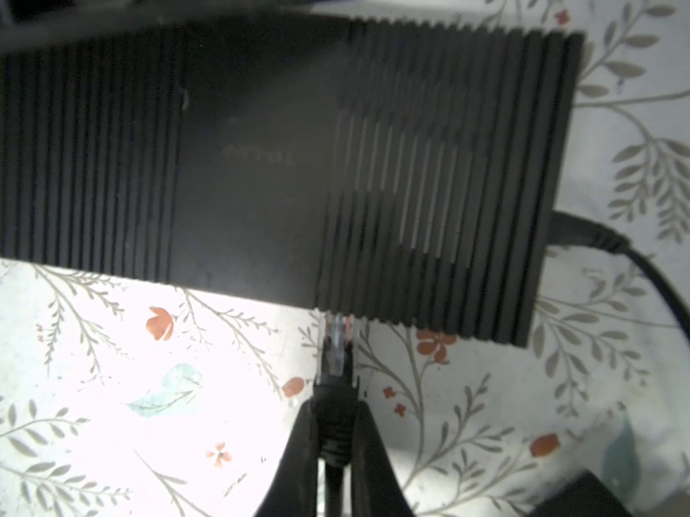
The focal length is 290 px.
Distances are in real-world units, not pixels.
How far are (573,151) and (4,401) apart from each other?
22.0 cm

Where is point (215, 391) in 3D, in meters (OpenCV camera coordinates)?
(-0.047, 0.045, 0.104)

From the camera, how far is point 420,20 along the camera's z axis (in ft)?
0.287

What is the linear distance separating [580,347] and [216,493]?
0.135 meters

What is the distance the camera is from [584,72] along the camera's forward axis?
8.7 centimetres

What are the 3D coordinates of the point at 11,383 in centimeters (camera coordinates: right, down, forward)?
(-13.0, 4.6, 11.0)

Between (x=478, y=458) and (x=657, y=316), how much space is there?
0.226 feet

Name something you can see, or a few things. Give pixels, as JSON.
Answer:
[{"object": "clear plastic plug", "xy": [338, 335]}]

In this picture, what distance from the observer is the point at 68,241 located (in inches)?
3.22

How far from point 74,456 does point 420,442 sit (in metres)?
0.132

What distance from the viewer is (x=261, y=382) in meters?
0.103

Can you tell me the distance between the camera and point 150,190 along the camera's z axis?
76 millimetres

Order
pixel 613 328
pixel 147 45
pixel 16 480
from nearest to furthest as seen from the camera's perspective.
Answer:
pixel 147 45 → pixel 613 328 → pixel 16 480

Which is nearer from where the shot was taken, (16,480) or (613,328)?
(613,328)

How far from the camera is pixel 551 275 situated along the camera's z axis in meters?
0.093

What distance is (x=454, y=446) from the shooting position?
10.0cm

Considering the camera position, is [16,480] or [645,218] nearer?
[645,218]

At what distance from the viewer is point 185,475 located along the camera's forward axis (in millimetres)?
108
